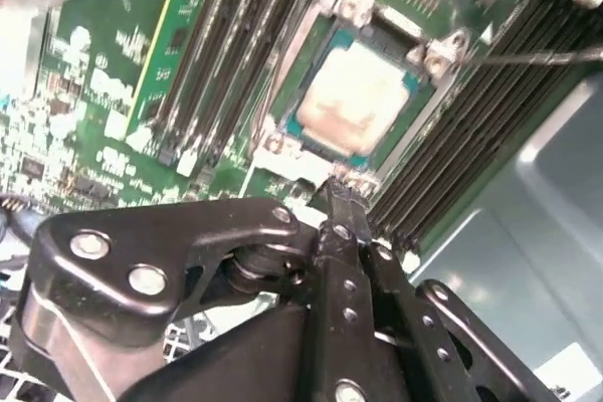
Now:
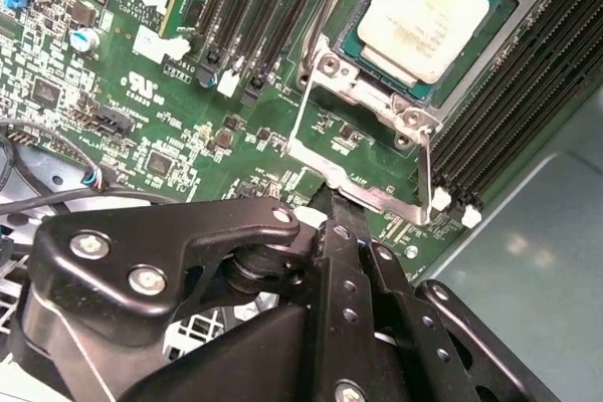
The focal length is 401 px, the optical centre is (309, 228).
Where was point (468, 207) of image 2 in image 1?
[408, 253]
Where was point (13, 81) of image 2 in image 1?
[4, 159]
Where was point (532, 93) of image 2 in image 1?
[457, 158]
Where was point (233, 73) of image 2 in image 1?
[192, 151]
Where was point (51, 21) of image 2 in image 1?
[33, 112]
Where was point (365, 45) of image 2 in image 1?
[304, 126]
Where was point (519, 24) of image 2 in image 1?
[439, 104]
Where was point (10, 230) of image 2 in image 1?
[7, 276]
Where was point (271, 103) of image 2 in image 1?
[228, 171]
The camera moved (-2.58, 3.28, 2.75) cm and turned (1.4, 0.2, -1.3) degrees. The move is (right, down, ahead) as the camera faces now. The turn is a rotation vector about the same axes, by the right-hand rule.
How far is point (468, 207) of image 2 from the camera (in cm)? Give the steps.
Match in image 1: (408, 253)
Lens distortion: small
Corrected for the turn = (408, 253) rotated by (-1.4, -0.2, 1.3) degrees = (406, 265)
Parallax in x = 406 - 468 = -62 px
Pixels from centre = 406 - 309 = 97 px
Depth = (focal length * move right - pixels from centre * move ahead) / parallax = (401 * (-2.58) - 97 * 2.75) / (-62) = (-1034.58 - 266.75) / (-62) = -1301.33 / (-62) = 21.0 cm
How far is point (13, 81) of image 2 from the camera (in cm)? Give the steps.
Match in image 1: (4, 159)
Lens distortion: small
Corrected for the turn = (4, 159) rotated by (-1.4, -0.2, 1.3) degrees = (5, 162)
Parallax in y = 162 - 81 = 81 px
Pixels from centre = 162 - 228 = -66 px
Depth = (focal length * move down - pixels from centre * move ahead) / parallax = (401 * 3.28 - (-66) * 2.75) / 81 = (1315.28 - (-181.5)) / 81 = 1496.78 / 81 = 18.5 cm
